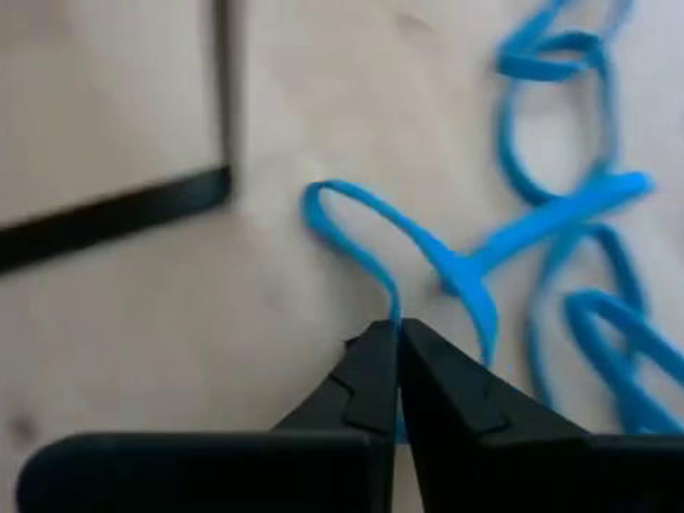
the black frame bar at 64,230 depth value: 10.2 cm
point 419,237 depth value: 11.8 cm
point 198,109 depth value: 11.9 cm
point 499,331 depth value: 11.8 cm
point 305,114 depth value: 12.6 cm
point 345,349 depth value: 10.7 cm
